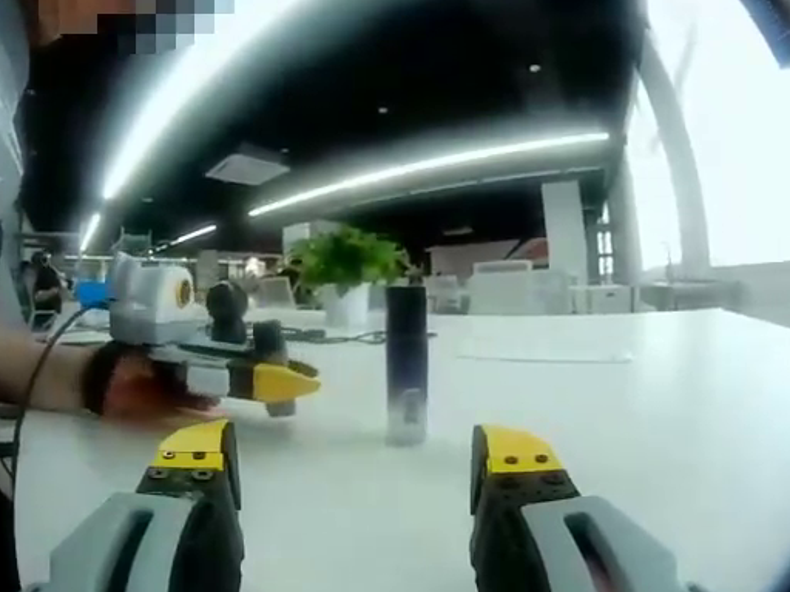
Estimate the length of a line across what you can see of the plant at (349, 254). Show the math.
Actual size ≈ 17.1 cm
Edge pixels: (342, 227), (357, 284)
Apparent size = √((357 − 342)² + (284 − 227)²) = 59 px
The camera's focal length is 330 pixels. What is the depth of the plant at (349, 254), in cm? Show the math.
Distance from the camera = focal length × actual size ÷ apparent size = 330 × 17.1 ÷ 59 = 95.6 cm
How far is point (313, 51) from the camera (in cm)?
211.6
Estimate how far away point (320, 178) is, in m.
4.384
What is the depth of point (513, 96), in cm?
260.5
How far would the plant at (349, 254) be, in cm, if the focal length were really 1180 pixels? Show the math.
Distance from the camera = focal length × actual size ÷ apparent size = 1180 × 17.1 ÷ 59 = 342.0 cm
